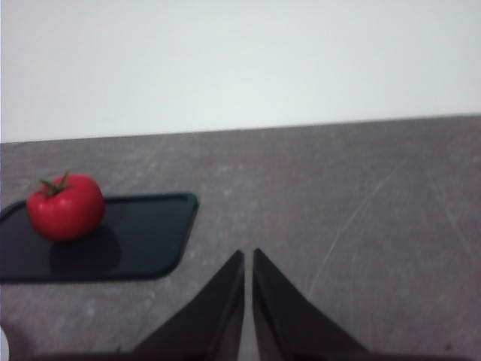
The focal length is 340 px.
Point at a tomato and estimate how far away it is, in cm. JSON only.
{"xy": [65, 207], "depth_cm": 36.3}
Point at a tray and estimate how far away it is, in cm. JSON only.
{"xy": [143, 237], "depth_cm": 39.3}
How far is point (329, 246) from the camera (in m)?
0.359
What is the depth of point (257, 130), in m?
0.704
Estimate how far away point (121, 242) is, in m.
0.387
